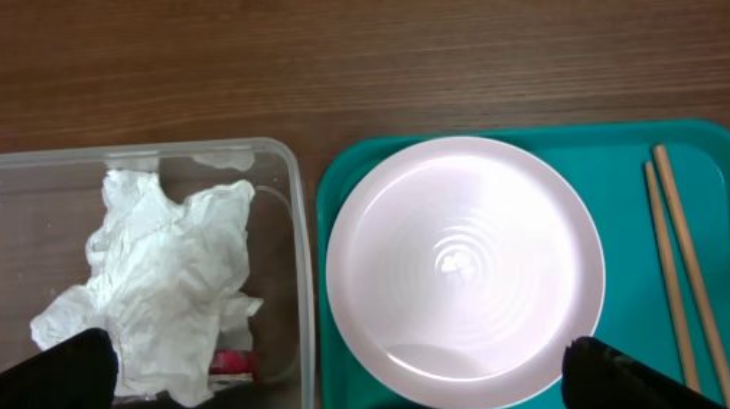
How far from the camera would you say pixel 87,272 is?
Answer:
36.0 cm
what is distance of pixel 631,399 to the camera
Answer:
7.8 cm
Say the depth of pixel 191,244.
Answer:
32.6 cm
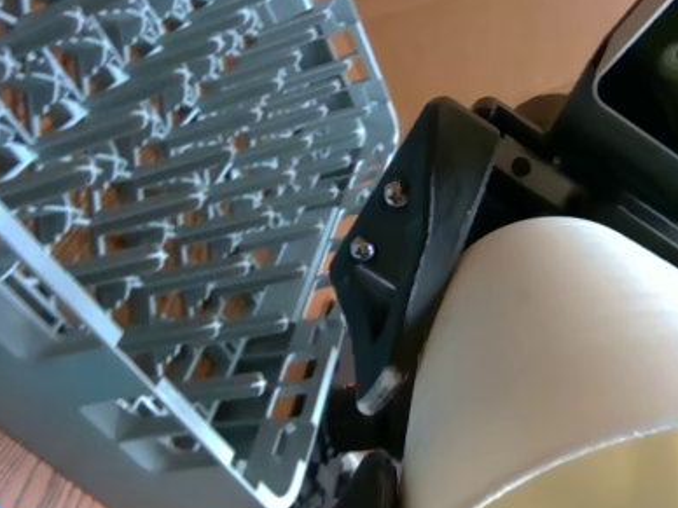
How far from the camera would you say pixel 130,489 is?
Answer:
32.7 cm
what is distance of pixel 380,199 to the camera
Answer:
15.8 cm
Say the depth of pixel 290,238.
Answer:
49.8 cm
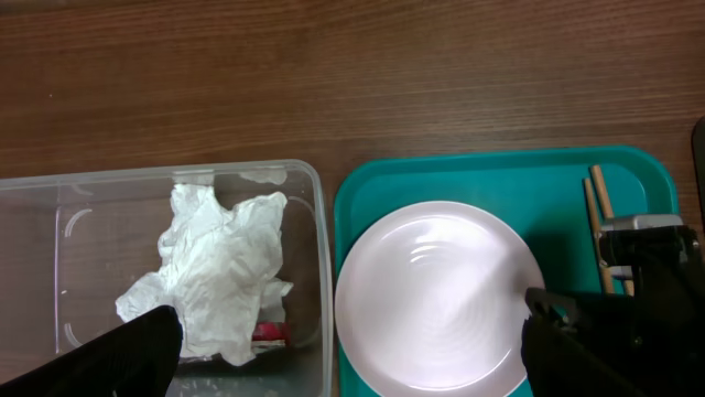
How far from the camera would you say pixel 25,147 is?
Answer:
39.3 cm
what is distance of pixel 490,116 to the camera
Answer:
35.0 cm
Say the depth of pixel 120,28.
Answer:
39.3 cm
